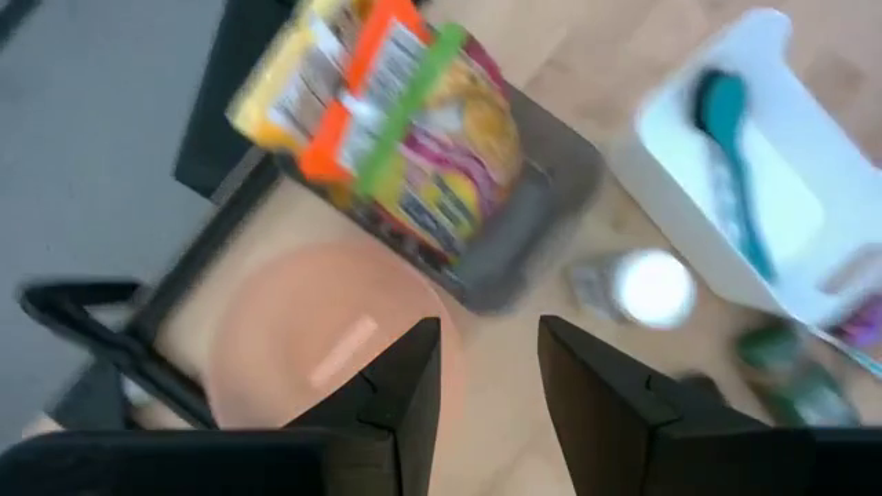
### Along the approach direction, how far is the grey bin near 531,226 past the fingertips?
Something like 235 mm.

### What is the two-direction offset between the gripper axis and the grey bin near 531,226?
The gripper should go 56 mm to the right and 43 mm down.

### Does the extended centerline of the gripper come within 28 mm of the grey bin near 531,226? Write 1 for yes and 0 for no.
0

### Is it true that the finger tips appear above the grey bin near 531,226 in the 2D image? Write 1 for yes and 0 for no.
0.

